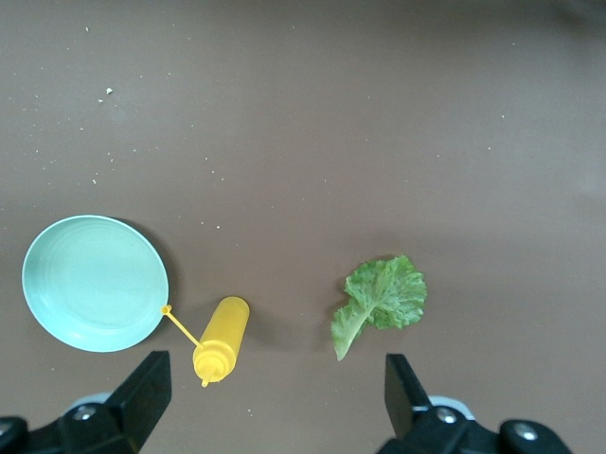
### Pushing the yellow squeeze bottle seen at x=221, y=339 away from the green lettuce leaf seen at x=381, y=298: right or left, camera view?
Left.

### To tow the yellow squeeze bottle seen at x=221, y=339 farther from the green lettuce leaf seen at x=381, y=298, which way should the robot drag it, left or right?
Left.

